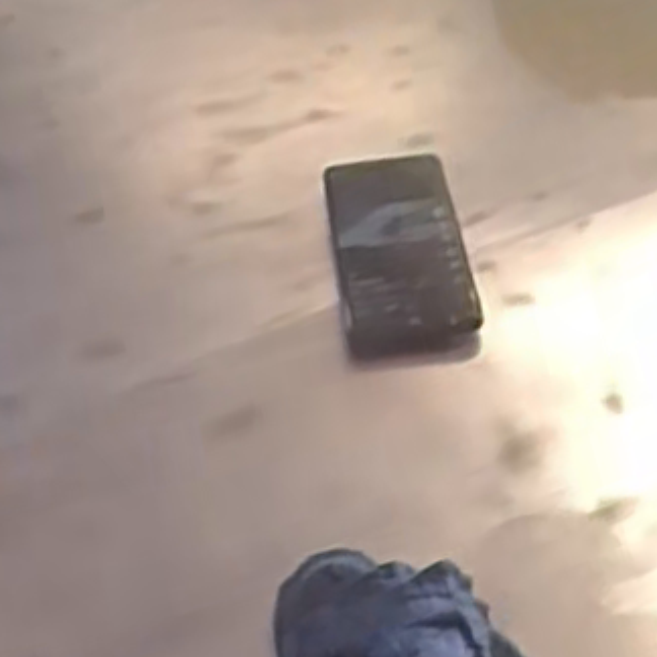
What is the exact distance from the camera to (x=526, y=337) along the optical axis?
0.67 meters

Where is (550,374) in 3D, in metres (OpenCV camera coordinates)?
(0.122, 0.025, 0.646)

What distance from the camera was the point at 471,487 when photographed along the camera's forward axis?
597mm

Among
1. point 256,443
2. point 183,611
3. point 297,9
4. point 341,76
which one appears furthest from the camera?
point 297,9

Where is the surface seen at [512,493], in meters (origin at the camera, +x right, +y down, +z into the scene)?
(0.093, 0.084, 0.595)

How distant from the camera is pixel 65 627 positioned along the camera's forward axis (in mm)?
577

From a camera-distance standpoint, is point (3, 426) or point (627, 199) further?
point (627, 199)

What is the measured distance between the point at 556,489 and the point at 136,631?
0.717ft

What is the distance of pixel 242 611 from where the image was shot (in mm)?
563

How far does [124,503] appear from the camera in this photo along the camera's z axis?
2.031 ft

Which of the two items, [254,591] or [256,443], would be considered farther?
[256,443]

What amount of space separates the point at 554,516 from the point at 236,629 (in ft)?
0.54

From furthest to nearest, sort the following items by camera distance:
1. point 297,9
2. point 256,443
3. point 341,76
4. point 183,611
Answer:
1. point 297,9
2. point 341,76
3. point 256,443
4. point 183,611

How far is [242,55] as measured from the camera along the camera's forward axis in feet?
3.09

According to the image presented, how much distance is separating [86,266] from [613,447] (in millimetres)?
351

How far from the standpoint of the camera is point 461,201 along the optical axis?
29.88 inches

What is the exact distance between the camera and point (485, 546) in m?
0.57

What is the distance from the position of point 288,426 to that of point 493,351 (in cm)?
12.2

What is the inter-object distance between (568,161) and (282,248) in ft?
0.68

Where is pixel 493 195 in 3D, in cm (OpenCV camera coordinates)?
(10.7, -8.6, 77.2)

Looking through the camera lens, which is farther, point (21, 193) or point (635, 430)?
point (21, 193)

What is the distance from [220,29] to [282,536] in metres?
0.53

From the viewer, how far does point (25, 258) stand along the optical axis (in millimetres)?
773
